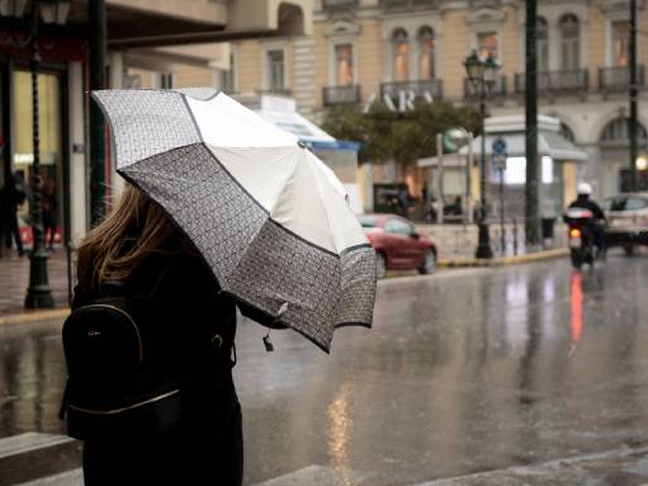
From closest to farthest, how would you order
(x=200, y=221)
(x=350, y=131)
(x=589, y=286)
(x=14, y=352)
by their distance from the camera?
(x=200, y=221) → (x=14, y=352) → (x=589, y=286) → (x=350, y=131)

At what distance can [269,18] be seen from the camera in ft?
96.8

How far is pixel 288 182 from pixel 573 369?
8328 millimetres

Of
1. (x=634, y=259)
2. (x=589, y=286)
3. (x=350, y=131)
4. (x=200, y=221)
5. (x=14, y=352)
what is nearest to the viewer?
(x=200, y=221)

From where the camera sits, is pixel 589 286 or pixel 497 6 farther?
pixel 497 6

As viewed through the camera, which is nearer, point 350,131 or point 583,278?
point 583,278

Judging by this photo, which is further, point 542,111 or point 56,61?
point 542,111

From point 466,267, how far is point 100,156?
1370cm

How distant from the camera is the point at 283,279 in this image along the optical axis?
12.6ft

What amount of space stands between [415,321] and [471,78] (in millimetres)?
15697

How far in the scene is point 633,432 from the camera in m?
8.87

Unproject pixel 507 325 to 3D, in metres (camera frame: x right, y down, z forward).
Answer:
(2.18, 0.98, 15.74)

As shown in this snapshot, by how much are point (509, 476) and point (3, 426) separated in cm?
373

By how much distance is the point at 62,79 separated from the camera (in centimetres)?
3414

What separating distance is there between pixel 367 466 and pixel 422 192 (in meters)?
54.1

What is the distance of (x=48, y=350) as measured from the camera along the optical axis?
13739 mm

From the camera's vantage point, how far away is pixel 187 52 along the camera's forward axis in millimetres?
38251

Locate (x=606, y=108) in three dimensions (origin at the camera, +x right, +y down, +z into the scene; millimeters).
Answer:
(12531, -5956, 58871)

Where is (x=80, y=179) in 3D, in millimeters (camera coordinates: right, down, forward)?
(-6287, -1637, 34224)

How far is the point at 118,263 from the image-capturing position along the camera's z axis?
3632 mm

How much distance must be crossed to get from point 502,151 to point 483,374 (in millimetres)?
21362

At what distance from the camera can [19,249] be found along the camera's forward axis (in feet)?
93.7

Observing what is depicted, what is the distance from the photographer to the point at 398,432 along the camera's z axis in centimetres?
889
